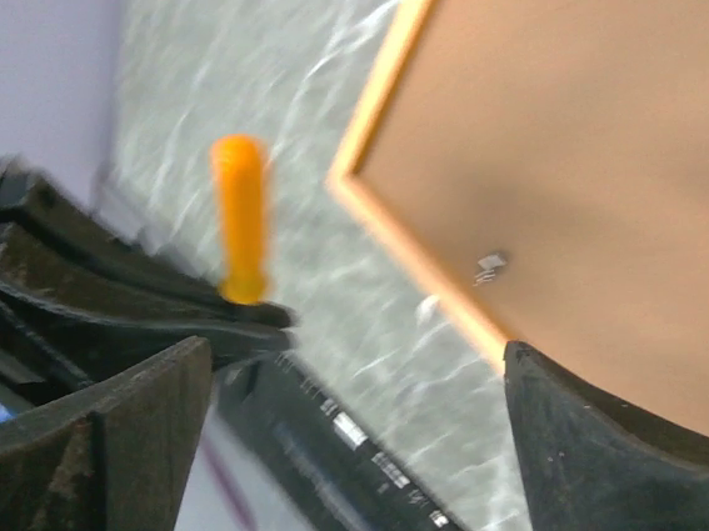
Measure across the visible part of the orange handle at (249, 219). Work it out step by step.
True span: about 1.4 cm
Edge pixels: (221, 220), (265, 219)
Span in pixels = sqrt((265 - 221)^2 + (220 - 219)^2) = 44 px
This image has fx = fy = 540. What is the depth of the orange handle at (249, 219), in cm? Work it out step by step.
Distance from the camera = focal length * true span / span in pixels = 540 * 1.4 / 44 = 17.2 cm
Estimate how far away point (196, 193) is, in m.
0.53
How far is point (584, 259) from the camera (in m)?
0.26
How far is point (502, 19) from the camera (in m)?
0.27
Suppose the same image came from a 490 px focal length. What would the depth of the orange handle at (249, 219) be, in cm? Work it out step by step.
Distance from the camera = focal length * true span / span in pixels = 490 * 1.4 / 44 = 15.6 cm
